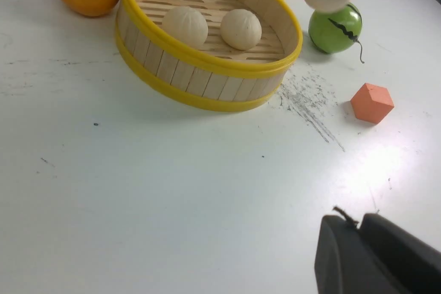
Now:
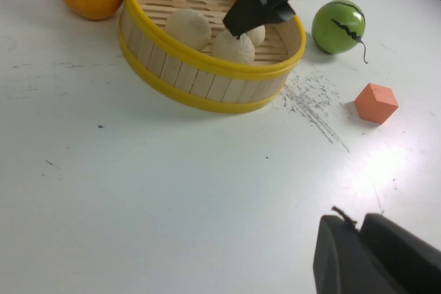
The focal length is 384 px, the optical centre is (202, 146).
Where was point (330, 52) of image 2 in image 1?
[327, 52]
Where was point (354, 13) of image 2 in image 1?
[351, 13]
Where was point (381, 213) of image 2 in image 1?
[377, 212]
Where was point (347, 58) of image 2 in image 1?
[343, 58]
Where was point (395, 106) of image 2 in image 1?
[391, 106]
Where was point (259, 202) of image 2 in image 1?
[255, 201]
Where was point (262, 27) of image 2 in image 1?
[258, 26]
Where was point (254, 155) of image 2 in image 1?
[250, 154]
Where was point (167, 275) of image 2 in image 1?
[163, 273]
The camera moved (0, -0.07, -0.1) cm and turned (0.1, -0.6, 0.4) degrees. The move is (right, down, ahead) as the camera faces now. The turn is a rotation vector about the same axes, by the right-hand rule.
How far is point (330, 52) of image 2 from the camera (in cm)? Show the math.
Same point in image 1: (327, 52)
Lens distortion: small
Without the rotation = (327, 52) rotated by (-0.1, 0.6, -0.4) degrees = (331, 51)
Disparity in x = 331 - 330 = 1 px, too small to triangulate
Depth ≈ 58.5 cm
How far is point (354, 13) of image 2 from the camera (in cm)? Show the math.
Same point in image 1: (351, 13)
Lens distortion: small
Without the rotation = (351, 13) rotated by (-0.1, 0.6, -0.4) degrees = (355, 12)
Disparity in x = 355 - 354 = 1 px, too small to triangulate
Depth ≈ 54.8 cm
